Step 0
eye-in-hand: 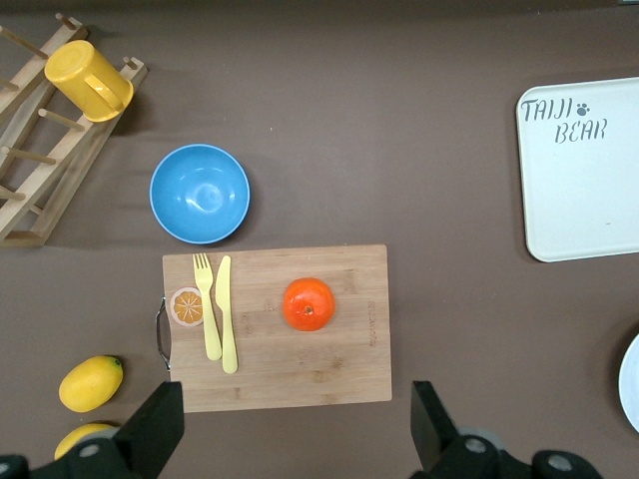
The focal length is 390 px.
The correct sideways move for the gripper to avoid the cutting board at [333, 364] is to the left.
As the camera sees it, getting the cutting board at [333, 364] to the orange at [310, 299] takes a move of 3.4cm to the left, 10.5cm up and 5.4cm back.
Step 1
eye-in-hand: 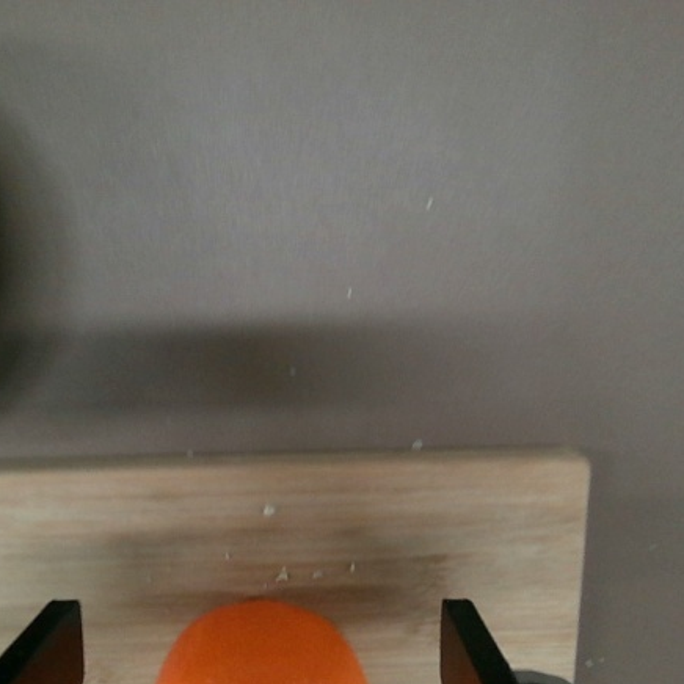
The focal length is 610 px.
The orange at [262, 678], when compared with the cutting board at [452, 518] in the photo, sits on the left.
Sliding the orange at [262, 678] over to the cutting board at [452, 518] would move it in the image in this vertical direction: up.
